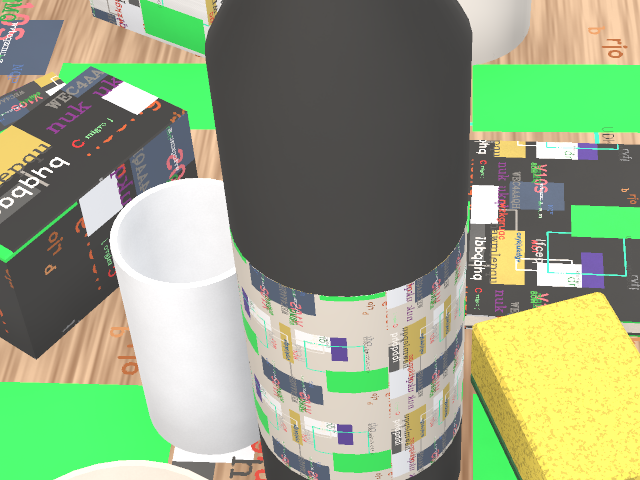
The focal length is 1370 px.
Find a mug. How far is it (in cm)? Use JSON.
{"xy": [186, 317], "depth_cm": 55.3}
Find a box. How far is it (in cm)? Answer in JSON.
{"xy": [77, 198], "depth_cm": 64.1}
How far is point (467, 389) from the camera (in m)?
0.638
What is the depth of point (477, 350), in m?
0.613
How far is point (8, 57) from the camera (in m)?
0.840
